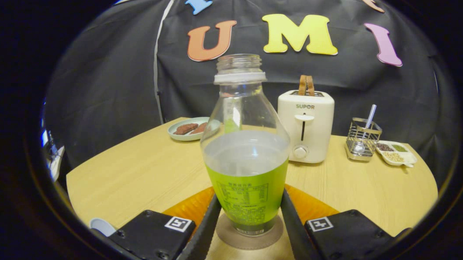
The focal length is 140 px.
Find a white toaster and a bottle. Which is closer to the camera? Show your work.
White toaster: pixel (305, 111), depth ~ 26.2 cm
Bottle: pixel (245, 137), depth ~ 8.4 cm
Depths: 8.4 < 26.2
Answer: bottle
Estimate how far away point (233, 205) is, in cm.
9.7
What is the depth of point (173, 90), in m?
0.73
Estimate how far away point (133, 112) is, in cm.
66.7
